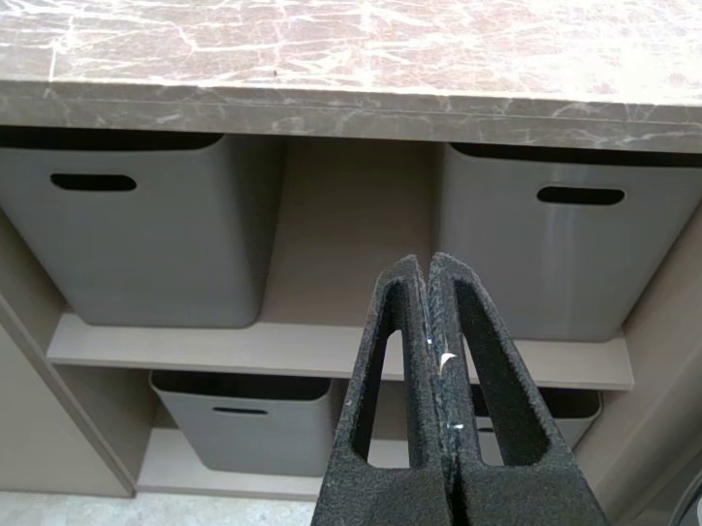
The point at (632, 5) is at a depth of 48.5 cm.
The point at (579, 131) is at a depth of 42.3 cm.
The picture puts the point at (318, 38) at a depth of 45.2 cm.
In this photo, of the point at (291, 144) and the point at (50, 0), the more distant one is the point at (291, 144).
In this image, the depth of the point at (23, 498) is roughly 112.0 cm.
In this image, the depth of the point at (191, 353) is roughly 79.2 cm.
